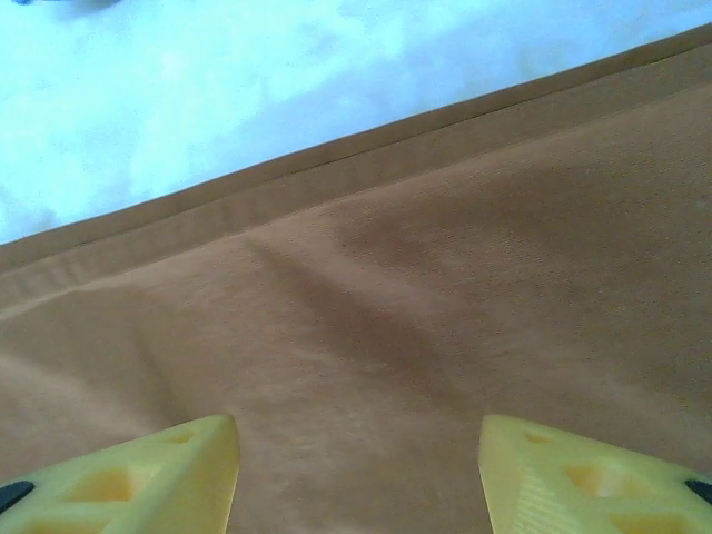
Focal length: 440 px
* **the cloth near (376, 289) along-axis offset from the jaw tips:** 7.7 centimetres
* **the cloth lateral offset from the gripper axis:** right: 0.7 centimetres
